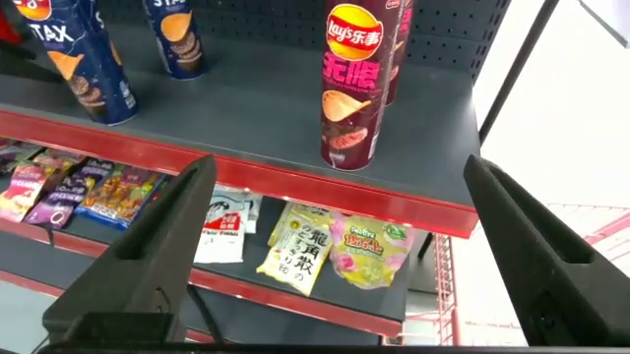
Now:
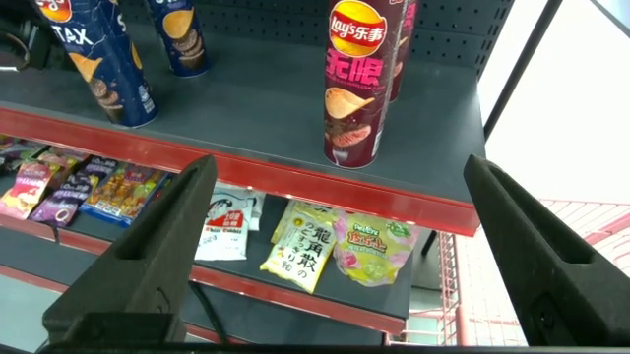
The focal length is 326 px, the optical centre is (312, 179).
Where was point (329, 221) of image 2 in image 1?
[326, 224]
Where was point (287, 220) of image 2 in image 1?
[284, 223]
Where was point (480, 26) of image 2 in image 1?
[475, 31]
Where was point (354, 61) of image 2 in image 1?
[351, 64]
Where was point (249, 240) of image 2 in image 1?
[246, 243]
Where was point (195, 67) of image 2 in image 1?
[193, 69]
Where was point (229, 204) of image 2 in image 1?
[226, 206]
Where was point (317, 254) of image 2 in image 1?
[314, 256]
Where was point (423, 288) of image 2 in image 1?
[420, 291]
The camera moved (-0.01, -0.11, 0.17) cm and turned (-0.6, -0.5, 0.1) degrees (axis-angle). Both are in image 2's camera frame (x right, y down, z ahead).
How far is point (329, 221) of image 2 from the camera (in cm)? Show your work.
In image 1: (326, 224)
Lens distortion: small
Without the rotation = (326, 224) rotated by (0.6, 0.5, -0.1) degrees = (329, 221)
Parallax in x = 329 - 329 = 0 px, too small to triangulate
Depth ≈ 79.8 cm
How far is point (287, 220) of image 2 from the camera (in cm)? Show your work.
In image 1: (284, 223)
Lens distortion: small
Without the rotation = (284, 223) rotated by (0.6, 0.5, -0.1) degrees = (287, 220)
Parallax in x = 287 - 287 = 0 px, too small to triangulate
Depth ≈ 80.0 cm
